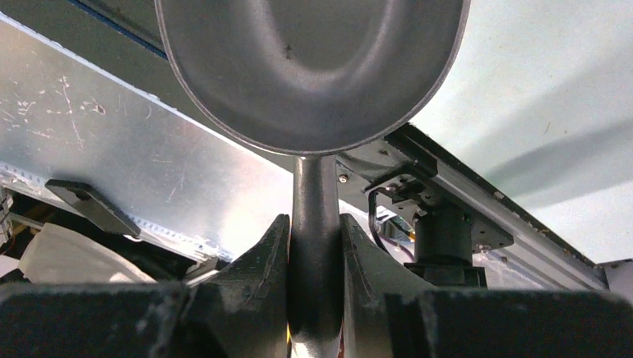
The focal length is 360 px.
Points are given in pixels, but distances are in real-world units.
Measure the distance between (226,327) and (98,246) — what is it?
39.86 inches

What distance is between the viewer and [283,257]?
0.312 ft

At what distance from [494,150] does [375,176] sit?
0.121 meters

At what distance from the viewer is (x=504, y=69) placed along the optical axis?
25.7 cm

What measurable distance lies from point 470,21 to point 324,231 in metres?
0.196

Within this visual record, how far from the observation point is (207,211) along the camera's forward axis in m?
0.549

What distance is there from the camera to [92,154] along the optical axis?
46.8cm

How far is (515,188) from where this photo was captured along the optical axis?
0.368m

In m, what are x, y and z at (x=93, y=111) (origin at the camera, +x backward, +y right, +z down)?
(-0.386, -0.246, -0.075)

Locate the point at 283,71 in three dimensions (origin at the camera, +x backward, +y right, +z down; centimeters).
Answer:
(-12.3, -1.2, -3.8)

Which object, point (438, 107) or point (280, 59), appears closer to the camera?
point (280, 59)

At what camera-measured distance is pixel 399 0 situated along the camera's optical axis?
10.9 cm

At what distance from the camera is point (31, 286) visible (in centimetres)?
3.6

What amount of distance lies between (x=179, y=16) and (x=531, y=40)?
23.3 cm

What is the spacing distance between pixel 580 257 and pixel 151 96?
56.2 cm

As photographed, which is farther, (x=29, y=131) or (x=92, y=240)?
(x=92, y=240)

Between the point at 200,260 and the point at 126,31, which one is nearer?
the point at 126,31

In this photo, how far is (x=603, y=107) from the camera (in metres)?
0.267

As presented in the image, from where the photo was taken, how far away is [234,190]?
0.475m

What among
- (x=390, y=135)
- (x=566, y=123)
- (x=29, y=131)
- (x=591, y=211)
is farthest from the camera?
(x=29, y=131)

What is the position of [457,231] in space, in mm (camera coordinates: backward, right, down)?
(-387, 154, 57)

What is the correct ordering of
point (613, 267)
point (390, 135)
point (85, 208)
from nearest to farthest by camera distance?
1. point (390, 135)
2. point (613, 267)
3. point (85, 208)

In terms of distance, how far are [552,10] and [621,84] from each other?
0.087 meters
